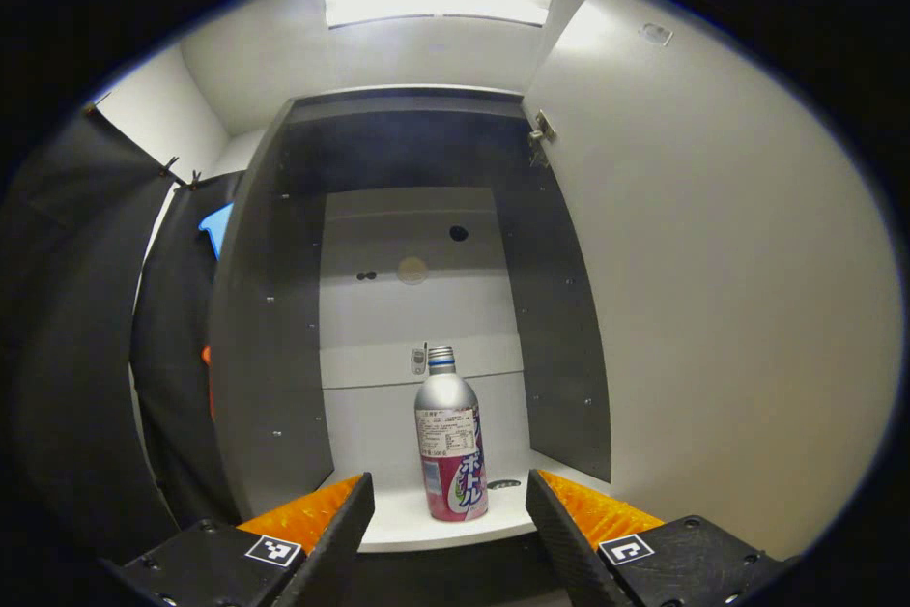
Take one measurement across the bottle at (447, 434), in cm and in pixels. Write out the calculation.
Real size ≈ 5.6 cm
Edges: (417, 438), (480, 431)
Size in the image = √((480 - 417)² + (438 - 431)²) = 63 px
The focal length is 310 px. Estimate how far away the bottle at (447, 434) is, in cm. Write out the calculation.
Distance = focal length × real size / size in the image = 310 × 5.6 / 63 = 27.6 cm
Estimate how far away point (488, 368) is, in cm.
51.5
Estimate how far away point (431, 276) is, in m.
0.53
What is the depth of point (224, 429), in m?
0.18
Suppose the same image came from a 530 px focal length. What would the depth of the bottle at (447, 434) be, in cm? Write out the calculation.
Distance = focal length × real size / size in the image = 530 × 5.6 / 63 = 47.1 cm
